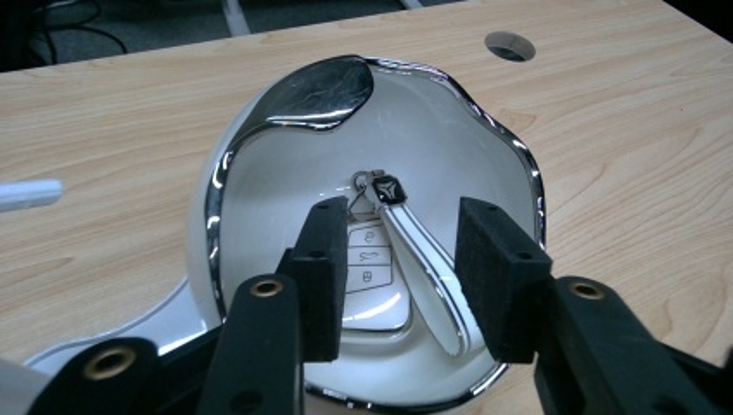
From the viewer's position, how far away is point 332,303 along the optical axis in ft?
0.254

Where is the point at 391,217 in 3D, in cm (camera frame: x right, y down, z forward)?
(1.2, 0.4, 17.5)

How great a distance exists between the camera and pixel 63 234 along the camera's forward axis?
0.208 metres

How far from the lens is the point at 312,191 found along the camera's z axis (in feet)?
0.619

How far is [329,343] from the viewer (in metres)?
0.079

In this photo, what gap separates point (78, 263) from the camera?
0.654ft

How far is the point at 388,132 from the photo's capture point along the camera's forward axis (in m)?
0.181

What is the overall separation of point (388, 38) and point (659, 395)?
35.0 centimetres

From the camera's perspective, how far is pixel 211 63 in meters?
0.302

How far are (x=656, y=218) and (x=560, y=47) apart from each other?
0.657 feet

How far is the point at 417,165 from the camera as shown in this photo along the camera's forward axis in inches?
7.47

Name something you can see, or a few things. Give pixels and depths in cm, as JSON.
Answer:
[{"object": "white car key fob", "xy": [370, 286], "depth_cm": 16.6}]

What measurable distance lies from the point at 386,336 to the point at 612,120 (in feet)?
0.930

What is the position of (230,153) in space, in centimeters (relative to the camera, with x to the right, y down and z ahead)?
(-3.9, -1.6, 10.7)

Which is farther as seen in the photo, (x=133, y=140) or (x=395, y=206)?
(x=133, y=140)

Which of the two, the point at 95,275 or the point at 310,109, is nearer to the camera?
the point at 310,109

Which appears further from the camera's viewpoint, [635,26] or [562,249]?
[635,26]
